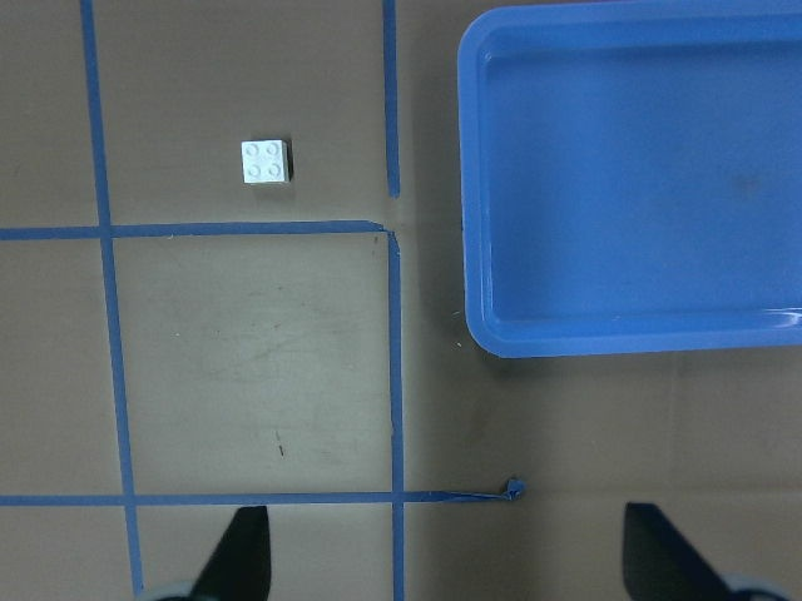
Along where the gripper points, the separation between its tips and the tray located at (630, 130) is 32.9cm.
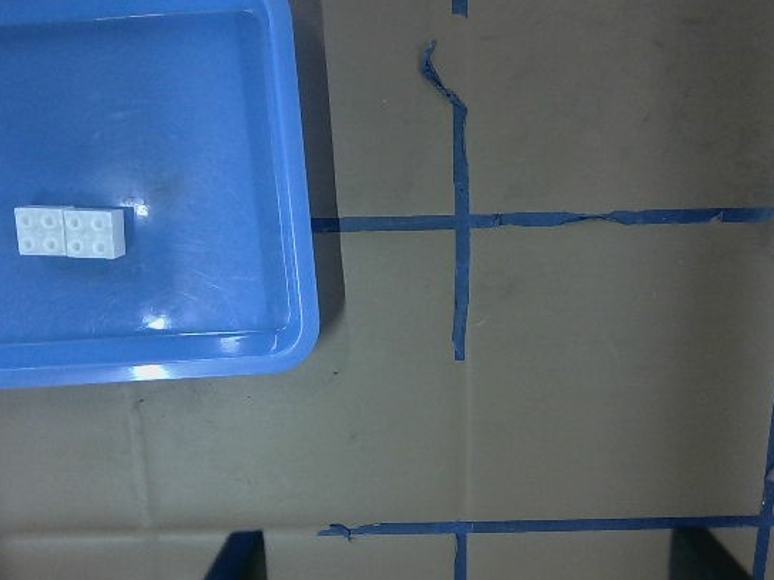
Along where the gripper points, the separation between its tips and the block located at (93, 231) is 29.6cm.
